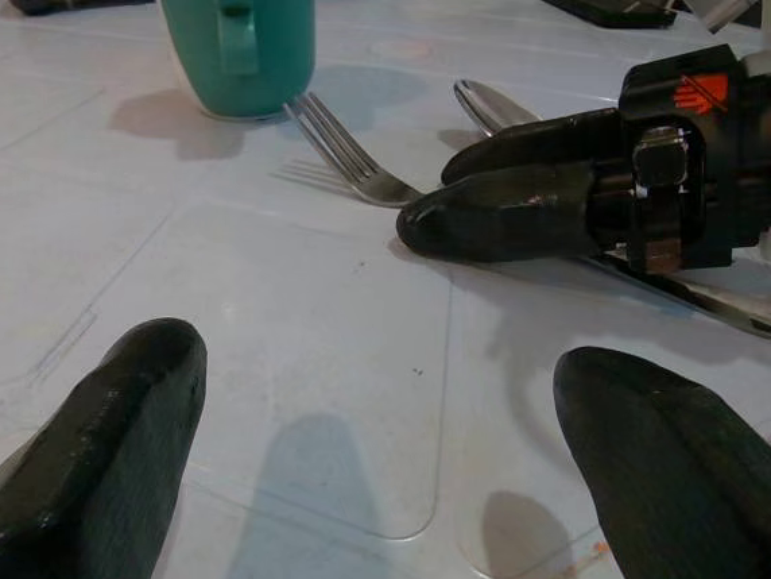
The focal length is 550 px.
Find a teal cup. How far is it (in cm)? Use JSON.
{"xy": [245, 53], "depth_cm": 24.1}
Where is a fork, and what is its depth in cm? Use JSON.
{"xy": [380, 188], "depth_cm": 23.1}
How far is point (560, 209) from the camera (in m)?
0.17
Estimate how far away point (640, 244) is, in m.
0.16
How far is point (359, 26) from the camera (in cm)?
44.5
